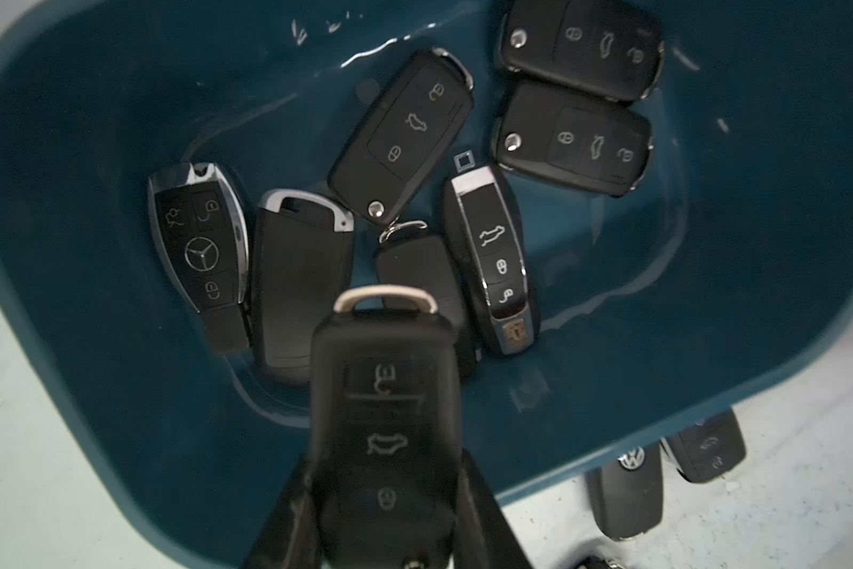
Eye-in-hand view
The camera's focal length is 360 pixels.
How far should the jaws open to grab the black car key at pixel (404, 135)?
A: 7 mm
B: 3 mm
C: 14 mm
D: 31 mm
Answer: D
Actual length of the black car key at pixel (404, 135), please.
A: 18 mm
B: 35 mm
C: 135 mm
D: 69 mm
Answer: D
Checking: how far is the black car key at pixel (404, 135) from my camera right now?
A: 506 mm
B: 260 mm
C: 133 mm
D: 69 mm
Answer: C
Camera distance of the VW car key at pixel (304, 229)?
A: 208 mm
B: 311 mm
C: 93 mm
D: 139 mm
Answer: D
